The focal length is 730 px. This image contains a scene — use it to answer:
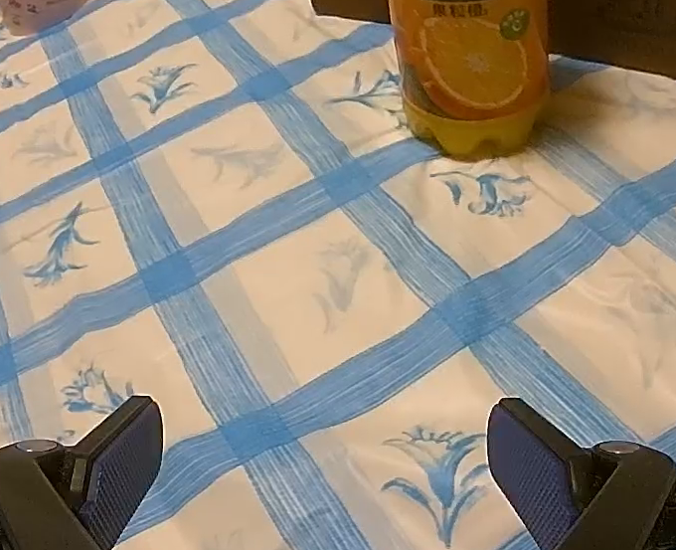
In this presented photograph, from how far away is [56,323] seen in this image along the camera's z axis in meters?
0.382

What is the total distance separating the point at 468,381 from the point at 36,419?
0.685 feet

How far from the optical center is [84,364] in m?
0.359

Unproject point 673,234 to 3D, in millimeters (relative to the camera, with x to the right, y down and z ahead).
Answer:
(166, -18, 341)

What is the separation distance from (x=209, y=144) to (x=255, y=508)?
0.793ft

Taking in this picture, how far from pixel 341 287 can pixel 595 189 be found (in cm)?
14.4

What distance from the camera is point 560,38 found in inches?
17.38

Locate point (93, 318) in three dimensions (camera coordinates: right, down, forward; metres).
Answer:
(-0.129, 0.024, 0.379)

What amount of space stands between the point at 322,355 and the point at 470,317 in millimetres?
70

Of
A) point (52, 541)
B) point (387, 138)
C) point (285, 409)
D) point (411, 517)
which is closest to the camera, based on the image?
point (52, 541)

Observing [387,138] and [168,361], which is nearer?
[168,361]

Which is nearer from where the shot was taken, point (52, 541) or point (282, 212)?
point (52, 541)

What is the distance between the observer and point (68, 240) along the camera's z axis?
42.2cm

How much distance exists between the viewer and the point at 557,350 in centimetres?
31.7

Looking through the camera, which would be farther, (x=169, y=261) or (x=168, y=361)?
(x=169, y=261)

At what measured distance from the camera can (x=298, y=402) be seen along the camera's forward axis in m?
0.326

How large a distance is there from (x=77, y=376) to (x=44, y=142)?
0.212 m

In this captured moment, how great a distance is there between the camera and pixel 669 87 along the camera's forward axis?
0.413 m

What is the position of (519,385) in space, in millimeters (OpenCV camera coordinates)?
(78, 48, 311)

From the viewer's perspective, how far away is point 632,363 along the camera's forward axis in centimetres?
30.4

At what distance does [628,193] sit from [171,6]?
1.335ft

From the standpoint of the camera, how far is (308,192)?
0.412 m

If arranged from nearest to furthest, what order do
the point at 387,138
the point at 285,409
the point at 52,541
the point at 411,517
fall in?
the point at 52,541, the point at 411,517, the point at 285,409, the point at 387,138
